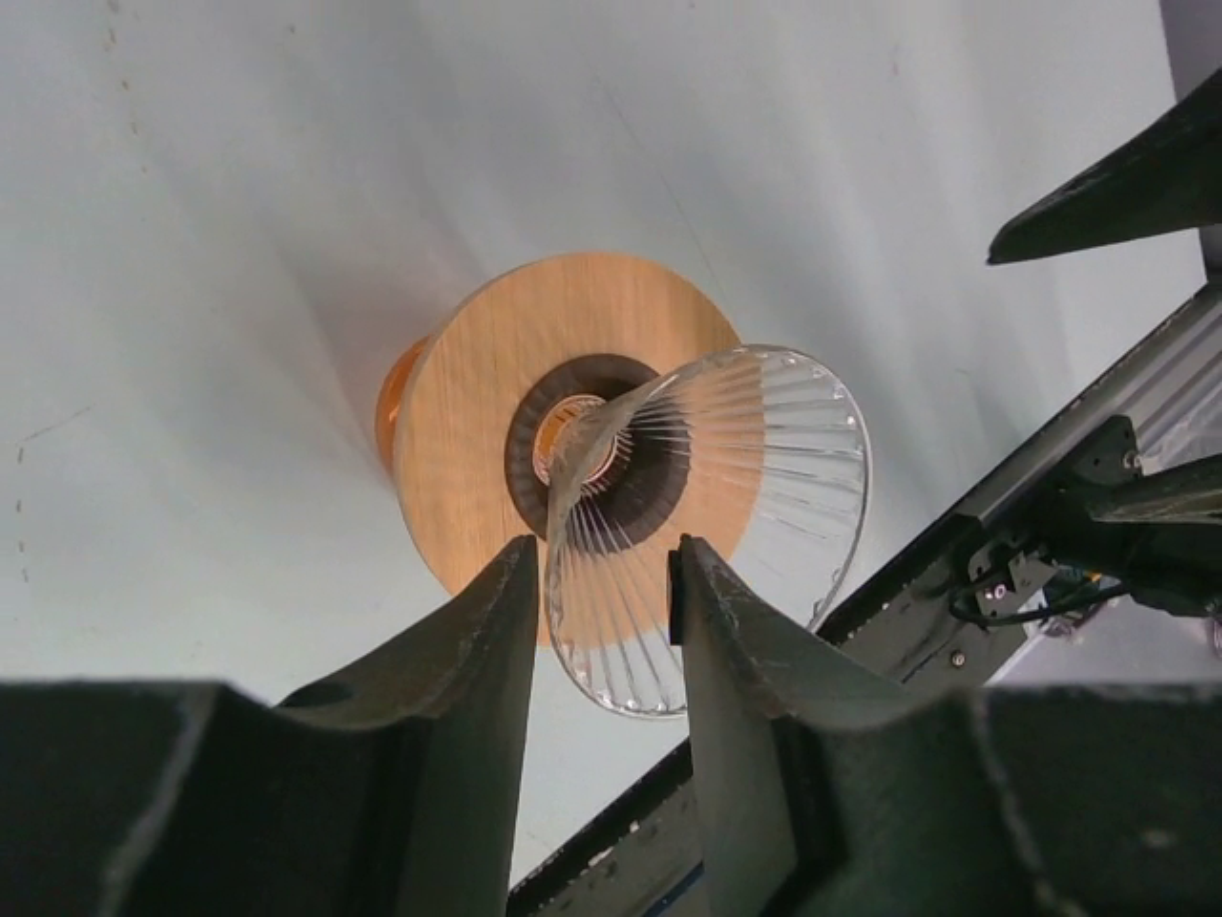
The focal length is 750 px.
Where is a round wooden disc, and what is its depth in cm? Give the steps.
Pixel: (566, 306)
Edge pixels: (402, 501), (661, 268)
Span in pixels = √((661 − 402)² + (501 − 268)²) = 348 px
Physical span ≈ 10.3 cm
Depth = focal length × physical span ÷ span in pixels = 750 × 10.3 ÷ 348 = 22.2 cm
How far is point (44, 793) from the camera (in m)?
0.032
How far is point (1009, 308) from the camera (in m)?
0.510
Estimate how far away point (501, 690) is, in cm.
10.3
